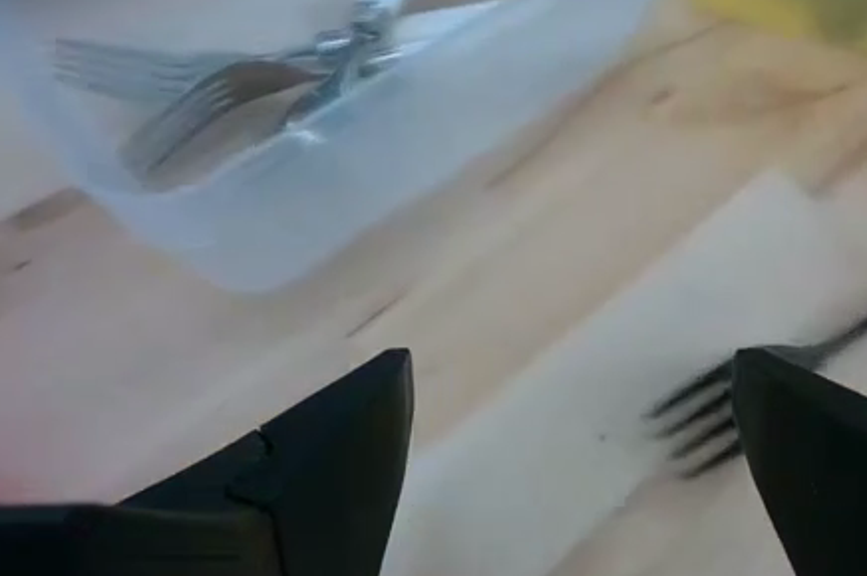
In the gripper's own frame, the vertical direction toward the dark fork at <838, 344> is down.
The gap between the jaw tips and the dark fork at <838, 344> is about 120 millimeters.
